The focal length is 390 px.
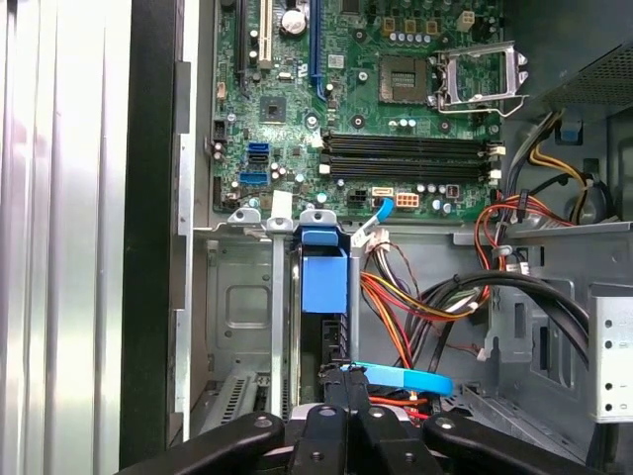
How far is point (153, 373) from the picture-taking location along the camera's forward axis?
0.528ft

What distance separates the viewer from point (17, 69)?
327 millimetres

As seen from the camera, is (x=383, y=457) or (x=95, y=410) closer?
(x=383, y=457)

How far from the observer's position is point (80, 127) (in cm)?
33.0

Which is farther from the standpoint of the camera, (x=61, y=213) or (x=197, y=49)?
(x=61, y=213)

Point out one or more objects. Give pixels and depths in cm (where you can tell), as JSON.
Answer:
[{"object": "blue flat cable", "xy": [402, 378]}, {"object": "disk", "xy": [324, 283], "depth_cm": 18.3}]

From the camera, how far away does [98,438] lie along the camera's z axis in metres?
0.32

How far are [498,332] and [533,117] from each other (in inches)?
7.61

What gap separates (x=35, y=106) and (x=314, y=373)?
1.076ft

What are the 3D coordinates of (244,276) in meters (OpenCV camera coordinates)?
(-0.061, 0.029, 0.334)

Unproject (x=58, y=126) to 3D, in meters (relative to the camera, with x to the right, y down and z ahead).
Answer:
(-0.219, -0.099, 0.329)

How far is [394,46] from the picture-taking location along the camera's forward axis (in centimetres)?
33.3

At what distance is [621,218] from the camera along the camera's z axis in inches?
13.35

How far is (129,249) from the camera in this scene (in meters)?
0.16

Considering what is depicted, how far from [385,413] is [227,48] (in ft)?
1.02

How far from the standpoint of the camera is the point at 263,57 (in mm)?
314

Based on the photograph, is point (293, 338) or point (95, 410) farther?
point (95, 410)

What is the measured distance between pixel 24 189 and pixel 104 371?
0.548 feet
